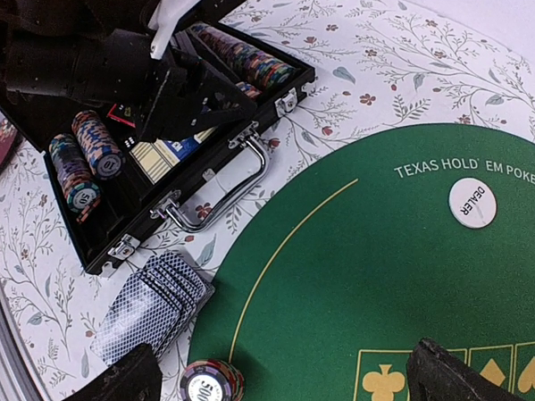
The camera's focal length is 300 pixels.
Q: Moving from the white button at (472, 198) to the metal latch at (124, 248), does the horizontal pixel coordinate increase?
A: no
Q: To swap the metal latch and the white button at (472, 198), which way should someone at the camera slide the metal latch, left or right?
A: right
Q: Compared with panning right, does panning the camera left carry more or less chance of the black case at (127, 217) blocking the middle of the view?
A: more
